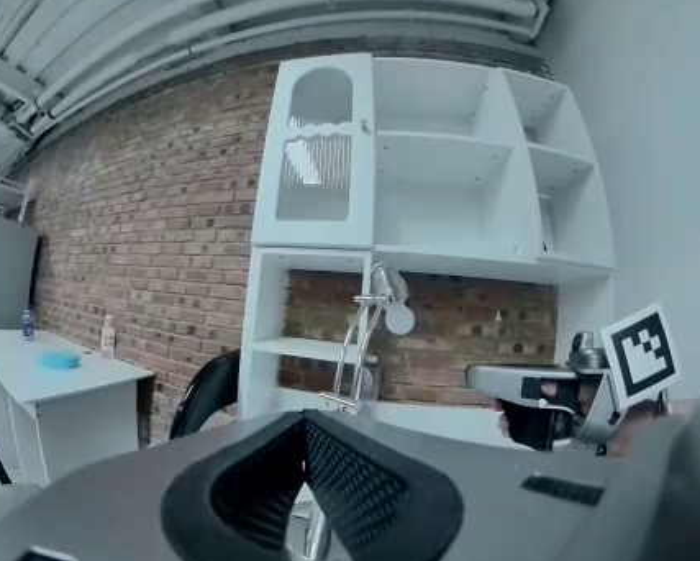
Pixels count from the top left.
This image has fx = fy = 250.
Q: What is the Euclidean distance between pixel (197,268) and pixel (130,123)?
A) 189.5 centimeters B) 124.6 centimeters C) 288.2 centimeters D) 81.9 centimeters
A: B)
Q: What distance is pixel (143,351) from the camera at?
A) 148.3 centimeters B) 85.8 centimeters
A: B)
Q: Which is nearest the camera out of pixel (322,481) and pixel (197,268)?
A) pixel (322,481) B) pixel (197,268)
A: A)
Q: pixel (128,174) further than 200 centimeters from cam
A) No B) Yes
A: A)
